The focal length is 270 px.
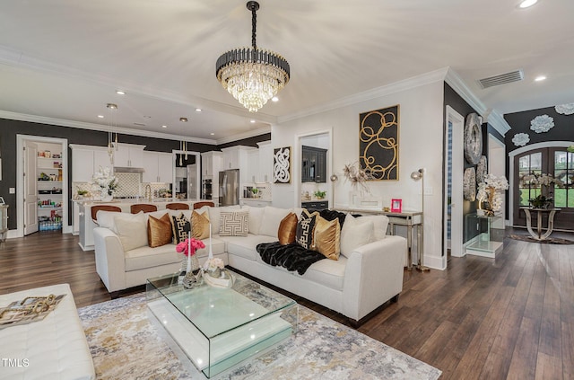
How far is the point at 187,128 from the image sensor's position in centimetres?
758

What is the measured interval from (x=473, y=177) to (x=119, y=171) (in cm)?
876

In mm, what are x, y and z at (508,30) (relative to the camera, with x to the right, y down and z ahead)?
(2402, -1728, 2871)

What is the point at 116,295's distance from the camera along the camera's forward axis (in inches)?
115

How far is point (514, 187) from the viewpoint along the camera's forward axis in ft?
24.8

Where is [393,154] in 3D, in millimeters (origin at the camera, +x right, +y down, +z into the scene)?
(1776, -585, 4434)

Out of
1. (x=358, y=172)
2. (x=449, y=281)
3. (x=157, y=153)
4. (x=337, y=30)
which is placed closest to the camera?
(x=337, y=30)

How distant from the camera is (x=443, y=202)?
401 cm

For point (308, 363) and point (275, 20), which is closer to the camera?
point (308, 363)

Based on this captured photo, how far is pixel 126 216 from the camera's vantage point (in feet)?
11.0

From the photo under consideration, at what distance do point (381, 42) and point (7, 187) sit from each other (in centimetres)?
828

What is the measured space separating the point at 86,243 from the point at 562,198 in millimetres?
11107

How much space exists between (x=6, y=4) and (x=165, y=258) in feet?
9.54

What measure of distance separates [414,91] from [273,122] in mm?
3219

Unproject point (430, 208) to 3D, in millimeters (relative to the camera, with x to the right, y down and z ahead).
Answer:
(2205, 290, 4090)

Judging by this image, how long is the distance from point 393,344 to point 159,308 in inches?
78.7

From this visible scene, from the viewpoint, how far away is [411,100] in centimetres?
424

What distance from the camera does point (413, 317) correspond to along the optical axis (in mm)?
2529

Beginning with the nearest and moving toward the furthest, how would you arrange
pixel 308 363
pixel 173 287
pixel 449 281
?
pixel 308 363 < pixel 173 287 < pixel 449 281

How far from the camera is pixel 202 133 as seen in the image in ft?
27.0

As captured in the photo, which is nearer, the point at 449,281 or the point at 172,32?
the point at 172,32

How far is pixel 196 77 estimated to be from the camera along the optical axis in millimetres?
4137

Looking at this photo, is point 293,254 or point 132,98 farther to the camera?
point 132,98
